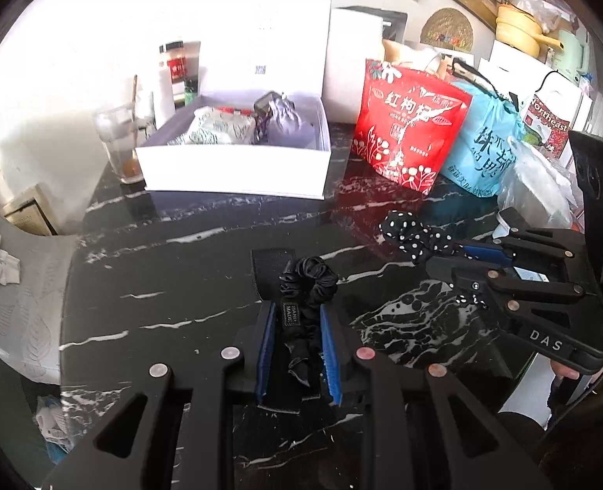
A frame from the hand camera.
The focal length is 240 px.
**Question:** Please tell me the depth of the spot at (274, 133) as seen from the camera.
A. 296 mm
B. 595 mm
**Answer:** A

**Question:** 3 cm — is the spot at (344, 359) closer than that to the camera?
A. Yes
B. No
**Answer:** B

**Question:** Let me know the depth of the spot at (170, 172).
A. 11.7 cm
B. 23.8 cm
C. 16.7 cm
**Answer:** B

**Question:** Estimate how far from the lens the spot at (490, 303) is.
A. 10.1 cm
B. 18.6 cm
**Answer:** A

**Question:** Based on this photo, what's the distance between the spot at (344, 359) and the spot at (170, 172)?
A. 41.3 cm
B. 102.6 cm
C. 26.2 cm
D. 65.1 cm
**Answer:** C

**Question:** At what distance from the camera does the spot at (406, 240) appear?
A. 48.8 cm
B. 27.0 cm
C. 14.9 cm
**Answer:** C

